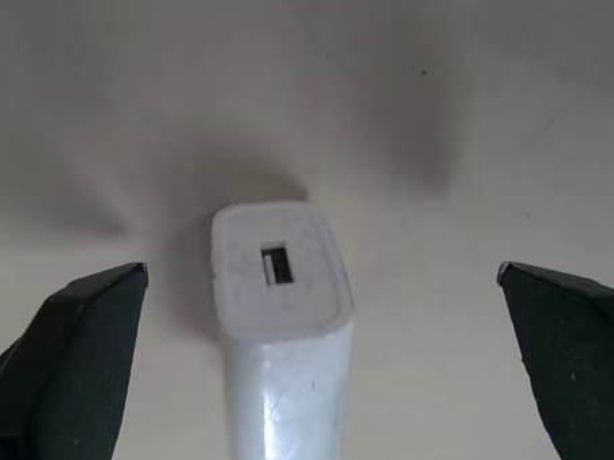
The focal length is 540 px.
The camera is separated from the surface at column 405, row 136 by 11.2 centimeters.
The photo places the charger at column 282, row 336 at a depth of 8.9 centimeters.
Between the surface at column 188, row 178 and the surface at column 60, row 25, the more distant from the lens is the surface at column 188, row 178.
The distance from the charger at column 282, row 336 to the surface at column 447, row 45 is 6.1 centimeters.
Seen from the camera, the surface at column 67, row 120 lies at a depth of 9.3 centimeters.
